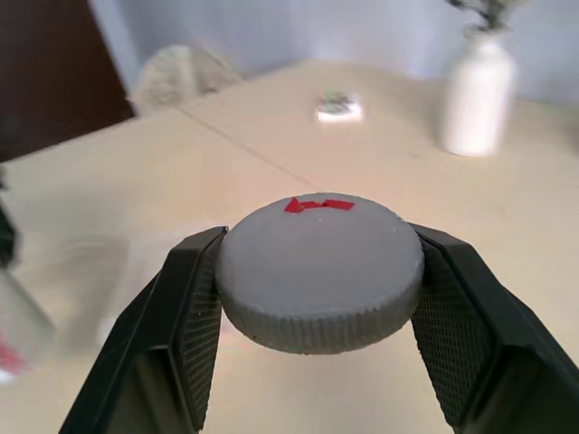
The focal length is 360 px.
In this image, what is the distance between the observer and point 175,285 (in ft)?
0.227

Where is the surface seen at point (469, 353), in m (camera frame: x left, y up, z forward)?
(-0.033, -0.025, 0.063)

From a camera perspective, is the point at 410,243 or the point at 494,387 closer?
the point at 494,387

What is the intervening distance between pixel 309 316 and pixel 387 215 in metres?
0.038

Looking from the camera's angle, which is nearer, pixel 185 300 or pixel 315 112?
pixel 185 300

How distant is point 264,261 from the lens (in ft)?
0.267

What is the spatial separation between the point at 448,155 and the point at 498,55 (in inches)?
4.88

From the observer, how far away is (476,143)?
448 millimetres

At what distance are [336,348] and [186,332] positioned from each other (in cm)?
2.8

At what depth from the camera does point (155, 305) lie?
0.212ft

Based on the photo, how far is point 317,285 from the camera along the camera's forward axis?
0.073m

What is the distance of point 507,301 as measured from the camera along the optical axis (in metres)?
0.063

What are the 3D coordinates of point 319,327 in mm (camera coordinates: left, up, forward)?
(-7, -21, 67)

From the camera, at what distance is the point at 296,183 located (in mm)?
460

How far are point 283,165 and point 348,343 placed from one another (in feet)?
1.466

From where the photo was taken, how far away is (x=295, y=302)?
7.0 cm
